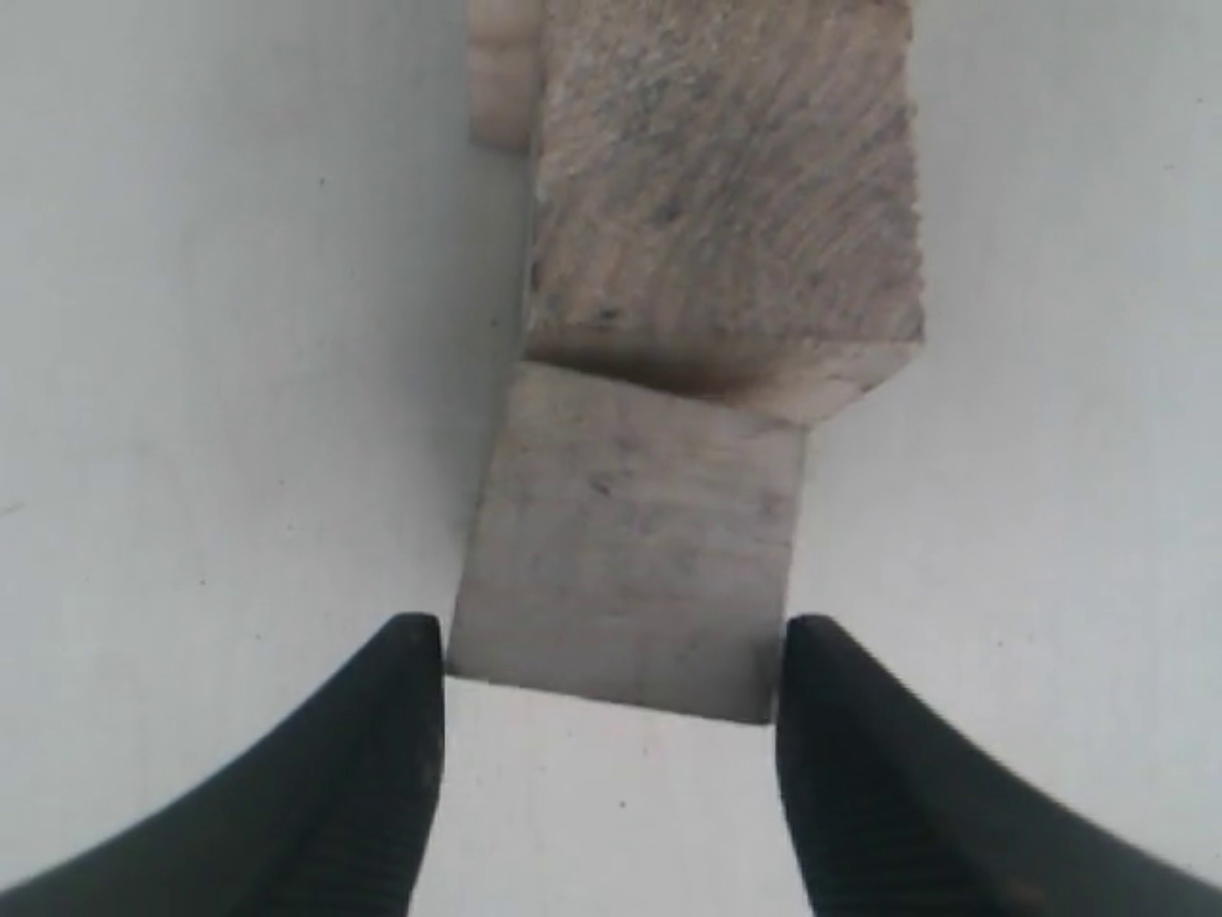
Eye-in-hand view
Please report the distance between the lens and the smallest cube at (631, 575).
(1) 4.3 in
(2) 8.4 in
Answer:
1
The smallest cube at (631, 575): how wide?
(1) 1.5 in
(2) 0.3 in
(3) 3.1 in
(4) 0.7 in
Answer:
1
